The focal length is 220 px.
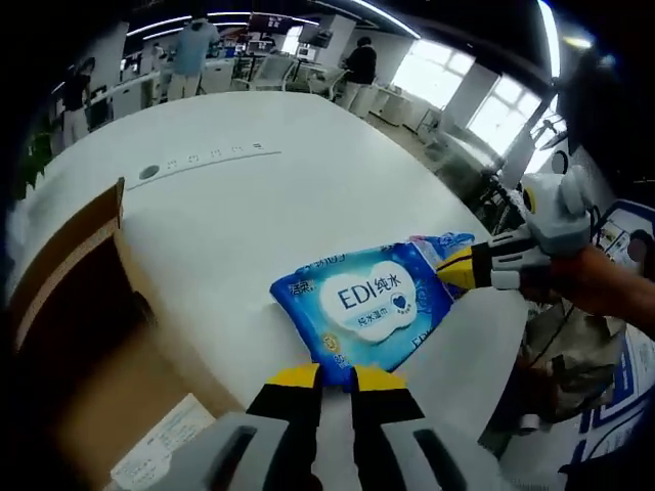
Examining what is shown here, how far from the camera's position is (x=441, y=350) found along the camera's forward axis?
0.752 ft

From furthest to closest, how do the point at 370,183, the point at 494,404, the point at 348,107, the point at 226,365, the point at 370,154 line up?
the point at 348,107, the point at 370,154, the point at 370,183, the point at 494,404, the point at 226,365

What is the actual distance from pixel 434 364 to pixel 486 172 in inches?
28.76

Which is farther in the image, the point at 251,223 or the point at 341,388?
the point at 251,223

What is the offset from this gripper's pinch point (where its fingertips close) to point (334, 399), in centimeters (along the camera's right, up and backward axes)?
(0.0, -6.8, -4.1)

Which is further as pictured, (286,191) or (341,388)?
(286,191)

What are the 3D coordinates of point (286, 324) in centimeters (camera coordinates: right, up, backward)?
(-4.8, -5.5, -19.3)

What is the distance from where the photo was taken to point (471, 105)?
256.1cm

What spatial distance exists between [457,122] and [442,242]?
14.211 feet

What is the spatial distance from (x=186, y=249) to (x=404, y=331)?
24.5 cm

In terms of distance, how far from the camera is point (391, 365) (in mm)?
173

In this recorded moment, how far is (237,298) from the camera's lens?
0.190 meters

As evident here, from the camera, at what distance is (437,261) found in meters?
0.246

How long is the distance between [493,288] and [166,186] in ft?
1.965

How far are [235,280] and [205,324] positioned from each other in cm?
5.5

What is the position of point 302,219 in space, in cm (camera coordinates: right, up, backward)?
(-4.6, 6.1, -27.5)

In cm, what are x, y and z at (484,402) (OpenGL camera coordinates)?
(20.2, -18.7, -19.9)

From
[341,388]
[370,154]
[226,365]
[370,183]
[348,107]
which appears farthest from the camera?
[348,107]

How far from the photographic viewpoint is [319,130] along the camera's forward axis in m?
0.479

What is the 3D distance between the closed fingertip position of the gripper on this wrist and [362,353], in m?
0.055

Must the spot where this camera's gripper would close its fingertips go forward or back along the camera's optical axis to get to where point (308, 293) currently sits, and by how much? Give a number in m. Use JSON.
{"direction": "forward", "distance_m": 0.057}

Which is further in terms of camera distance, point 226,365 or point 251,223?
point 251,223

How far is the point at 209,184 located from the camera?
0.258 metres

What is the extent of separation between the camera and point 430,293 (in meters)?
0.230

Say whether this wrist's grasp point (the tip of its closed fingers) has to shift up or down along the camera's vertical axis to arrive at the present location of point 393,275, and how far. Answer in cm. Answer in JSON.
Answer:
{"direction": "up", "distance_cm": 4.0}

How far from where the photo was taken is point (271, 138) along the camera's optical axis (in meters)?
0.383

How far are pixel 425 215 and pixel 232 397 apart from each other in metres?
0.417
